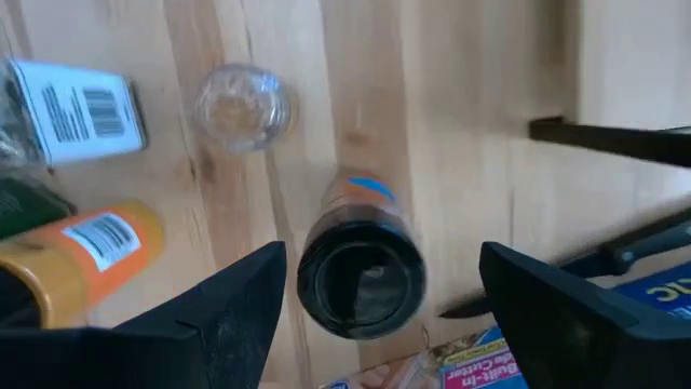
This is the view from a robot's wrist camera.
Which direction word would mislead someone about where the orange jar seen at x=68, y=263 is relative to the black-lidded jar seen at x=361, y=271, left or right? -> right
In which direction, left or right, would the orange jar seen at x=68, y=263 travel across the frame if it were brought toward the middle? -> right
